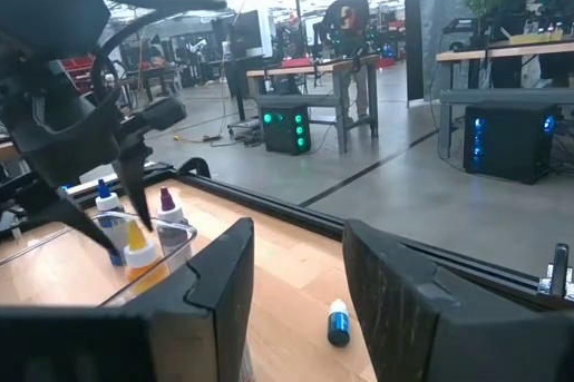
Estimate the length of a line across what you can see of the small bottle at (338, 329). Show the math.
Real size ≈ 4.2 cm
Edge pixels: (338, 300), (338, 346)
Apparent size = 346 − 300 = 46 px
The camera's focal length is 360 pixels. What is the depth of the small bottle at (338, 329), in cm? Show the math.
Depth = focal length × real size / apparent size = 360 × 4.2 / 46 = 32.9 cm
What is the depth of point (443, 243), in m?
1.843
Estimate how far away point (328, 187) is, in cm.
270.1
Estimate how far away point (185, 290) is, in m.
0.063
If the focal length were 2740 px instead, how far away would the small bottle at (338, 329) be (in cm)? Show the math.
Depth = focal length × real size / apparent size = 2740 × 4.2 / 46 = 250.2 cm
